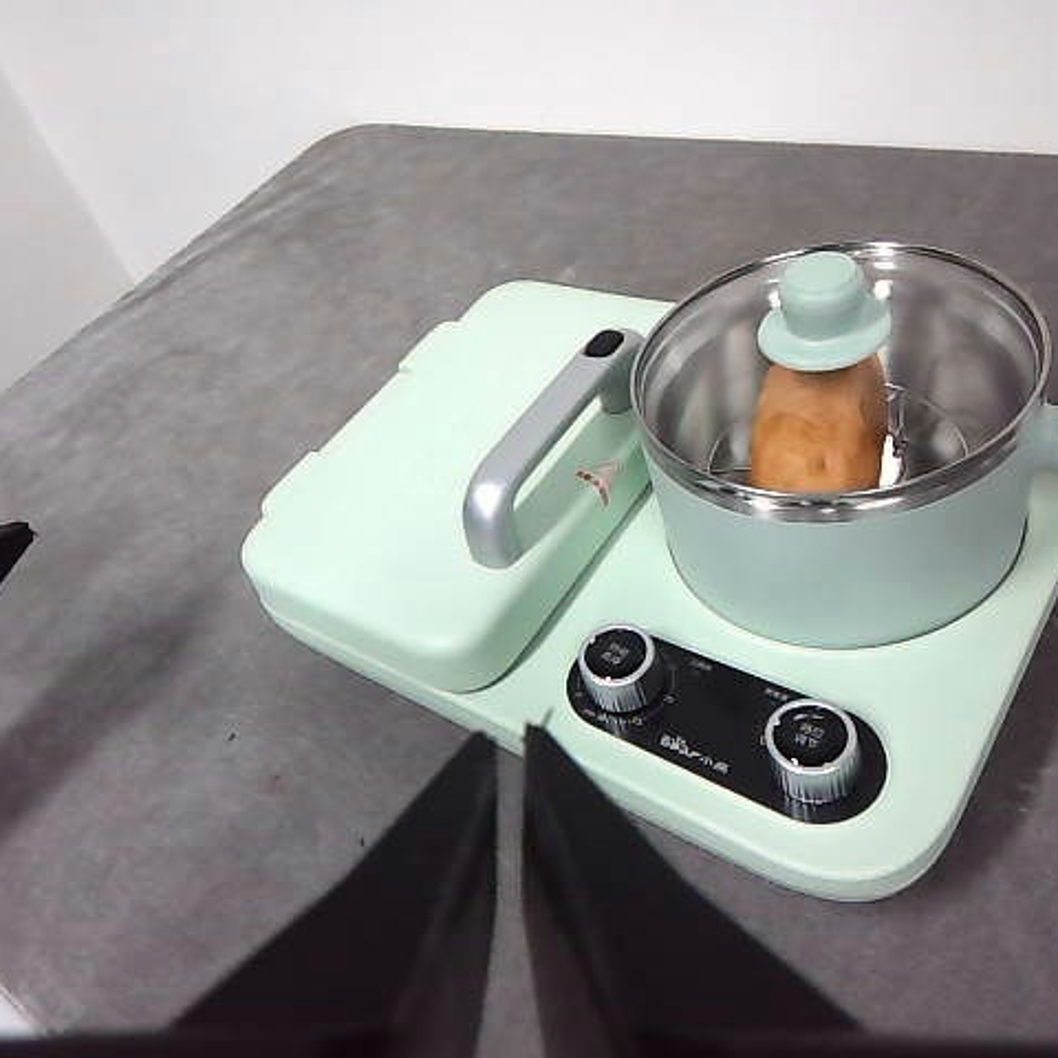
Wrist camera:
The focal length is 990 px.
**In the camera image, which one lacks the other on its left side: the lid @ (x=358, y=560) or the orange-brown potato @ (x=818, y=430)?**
The lid

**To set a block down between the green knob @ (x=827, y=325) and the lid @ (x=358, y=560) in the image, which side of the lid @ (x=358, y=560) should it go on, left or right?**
Right

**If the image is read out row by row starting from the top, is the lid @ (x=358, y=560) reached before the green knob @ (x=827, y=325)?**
No

